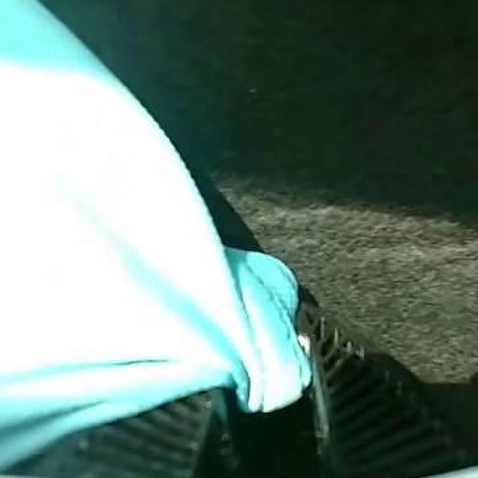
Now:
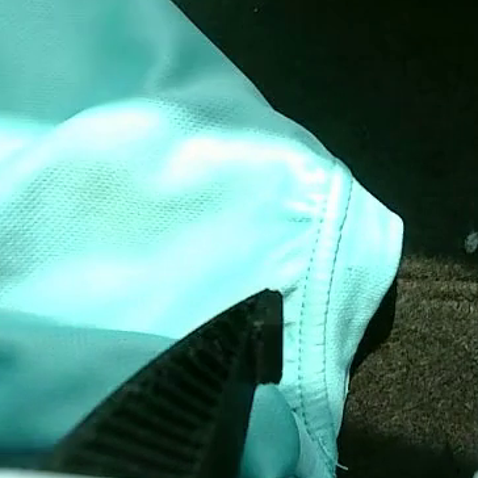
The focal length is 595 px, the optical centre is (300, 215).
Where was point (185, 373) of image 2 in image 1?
on the gripper
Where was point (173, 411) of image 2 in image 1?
on the gripper
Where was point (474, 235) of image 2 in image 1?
out of view
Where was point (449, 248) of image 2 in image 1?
out of view
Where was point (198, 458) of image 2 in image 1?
on the gripper
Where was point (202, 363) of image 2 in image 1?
on the gripper
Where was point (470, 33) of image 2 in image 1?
out of view
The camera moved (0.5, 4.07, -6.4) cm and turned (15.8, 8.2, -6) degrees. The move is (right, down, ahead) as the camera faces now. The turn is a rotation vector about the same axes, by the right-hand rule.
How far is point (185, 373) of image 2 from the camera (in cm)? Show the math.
Match in image 1: it moves with the camera, so can't triangulate
Estimated depth ≈ 10.5 cm
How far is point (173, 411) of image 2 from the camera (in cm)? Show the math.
Match in image 1: it moves with the camera, so can't triangulate
Estimated depth ≈ 9.7 cm
